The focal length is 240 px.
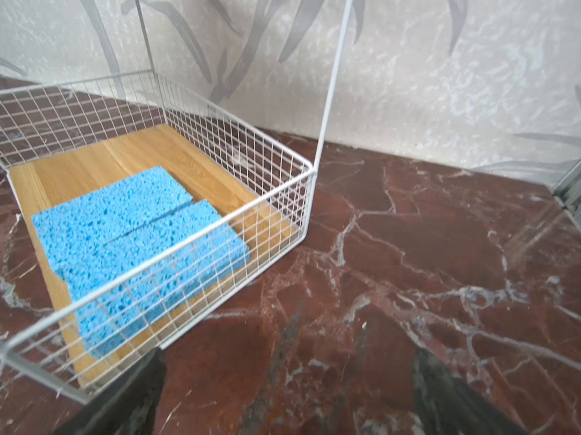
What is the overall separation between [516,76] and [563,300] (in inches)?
10.67

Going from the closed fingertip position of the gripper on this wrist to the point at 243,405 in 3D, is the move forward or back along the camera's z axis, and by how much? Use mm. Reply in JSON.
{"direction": "forward", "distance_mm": 64}

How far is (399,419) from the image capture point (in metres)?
0.160

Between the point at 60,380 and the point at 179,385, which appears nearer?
the point at 60,380

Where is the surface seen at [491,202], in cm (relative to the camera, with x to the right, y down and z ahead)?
(26.2, -1.8, 32.8)

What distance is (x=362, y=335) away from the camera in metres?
0.195

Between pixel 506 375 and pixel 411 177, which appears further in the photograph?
pixel 411 177

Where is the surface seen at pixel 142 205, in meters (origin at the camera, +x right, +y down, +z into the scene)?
(-0.144, -0.011, 0.236)

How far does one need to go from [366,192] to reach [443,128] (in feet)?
0.621

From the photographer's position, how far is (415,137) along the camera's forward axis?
0.412 m

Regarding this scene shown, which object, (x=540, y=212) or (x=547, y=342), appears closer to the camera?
(x=547, y=342)

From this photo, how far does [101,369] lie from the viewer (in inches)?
6.00

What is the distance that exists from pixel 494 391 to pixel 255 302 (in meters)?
0.183

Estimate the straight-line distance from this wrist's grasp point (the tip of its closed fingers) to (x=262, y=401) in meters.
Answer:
0.092

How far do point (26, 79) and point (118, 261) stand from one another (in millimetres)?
659

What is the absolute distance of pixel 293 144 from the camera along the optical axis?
39.7 centimetres

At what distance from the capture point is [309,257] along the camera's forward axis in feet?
0.796

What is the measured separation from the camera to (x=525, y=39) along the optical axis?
1.021ft

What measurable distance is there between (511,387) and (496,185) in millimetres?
272

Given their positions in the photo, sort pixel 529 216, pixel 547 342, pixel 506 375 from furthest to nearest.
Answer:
pixel 529 216 > pixel 547 342 > pixel 506 375

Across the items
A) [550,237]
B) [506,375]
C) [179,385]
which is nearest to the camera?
[179,385]

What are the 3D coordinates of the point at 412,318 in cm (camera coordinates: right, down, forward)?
(10.2, 8.0, 20.8)

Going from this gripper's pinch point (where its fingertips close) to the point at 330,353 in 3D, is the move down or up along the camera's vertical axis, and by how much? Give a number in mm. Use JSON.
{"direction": "down", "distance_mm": 44}

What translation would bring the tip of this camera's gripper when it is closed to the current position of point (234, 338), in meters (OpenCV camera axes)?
(-0.039, 0.035, 0.091)

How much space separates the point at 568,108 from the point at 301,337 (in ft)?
1.486

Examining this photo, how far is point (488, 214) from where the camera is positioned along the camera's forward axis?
31.0cm

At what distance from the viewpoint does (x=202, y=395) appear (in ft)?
0.521
